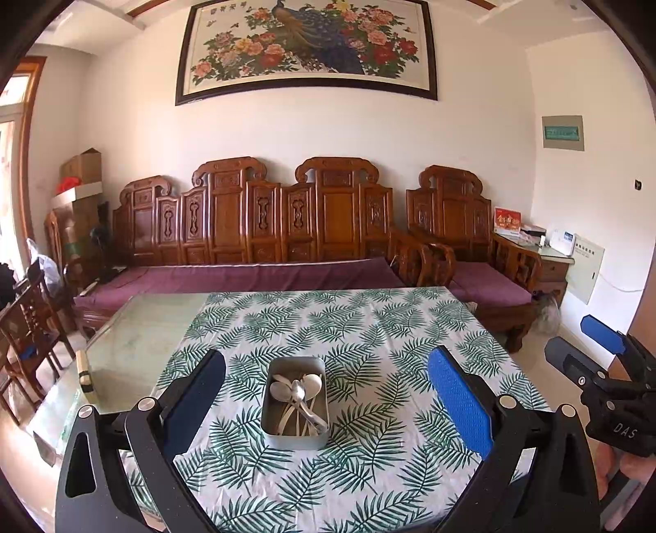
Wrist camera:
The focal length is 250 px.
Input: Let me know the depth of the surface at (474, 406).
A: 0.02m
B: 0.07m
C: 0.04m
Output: B
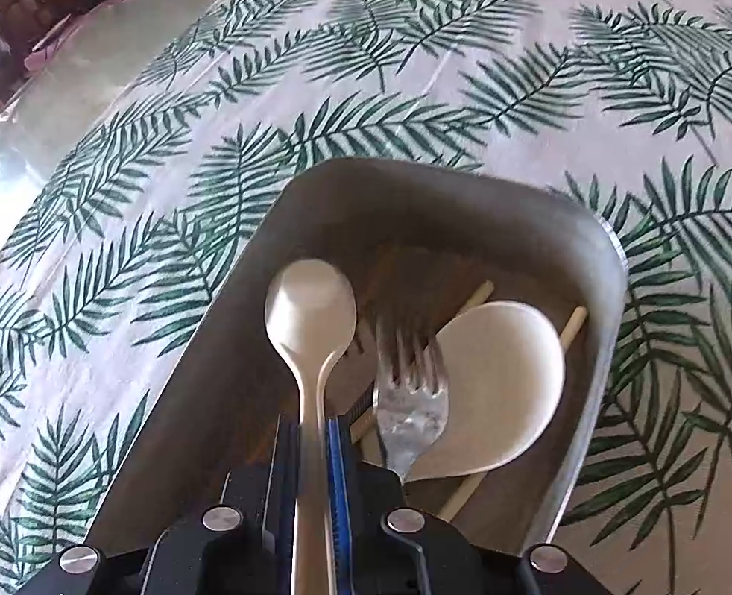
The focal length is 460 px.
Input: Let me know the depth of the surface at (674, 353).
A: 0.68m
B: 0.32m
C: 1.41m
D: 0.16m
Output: D
